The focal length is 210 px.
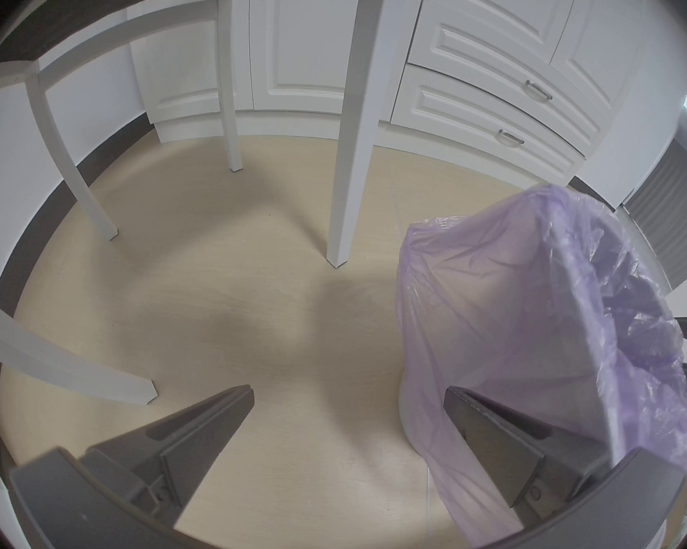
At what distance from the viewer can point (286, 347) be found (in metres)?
0.252

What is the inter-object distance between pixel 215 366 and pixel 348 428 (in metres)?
0.178

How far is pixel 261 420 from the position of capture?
200mm

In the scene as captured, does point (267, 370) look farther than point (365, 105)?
Yes

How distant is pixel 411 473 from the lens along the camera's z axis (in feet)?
0.593

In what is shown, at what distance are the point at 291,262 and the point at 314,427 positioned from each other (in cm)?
23.1

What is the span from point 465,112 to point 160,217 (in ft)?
2.726

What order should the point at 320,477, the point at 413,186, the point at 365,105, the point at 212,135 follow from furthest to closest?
the point at 212,135 > the point at 413,186 > the point at 320,477 > the point at 365,105

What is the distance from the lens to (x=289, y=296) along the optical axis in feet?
0.955

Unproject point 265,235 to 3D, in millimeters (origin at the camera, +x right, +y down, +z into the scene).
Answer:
(-133, -68, 348)

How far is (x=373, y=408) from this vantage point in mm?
222

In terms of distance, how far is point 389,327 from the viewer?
0.284 m

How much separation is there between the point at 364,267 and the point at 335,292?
0.218 ft

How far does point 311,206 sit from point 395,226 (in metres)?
0.168

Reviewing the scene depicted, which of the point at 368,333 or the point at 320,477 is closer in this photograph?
the point at 320,477

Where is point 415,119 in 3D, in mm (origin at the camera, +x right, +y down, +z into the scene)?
(210, -462, 525)

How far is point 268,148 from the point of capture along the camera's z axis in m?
0.538

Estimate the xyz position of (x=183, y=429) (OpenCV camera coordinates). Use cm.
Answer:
(-5.0, 4.7, 4.5)

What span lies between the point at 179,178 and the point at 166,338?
1.391ft

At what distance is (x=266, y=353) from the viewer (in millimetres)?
244

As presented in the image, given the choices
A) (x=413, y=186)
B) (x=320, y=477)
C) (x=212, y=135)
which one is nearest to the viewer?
(x=320, y=477)

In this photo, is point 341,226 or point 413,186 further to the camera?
point 413,186

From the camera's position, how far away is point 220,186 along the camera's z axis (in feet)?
1.378
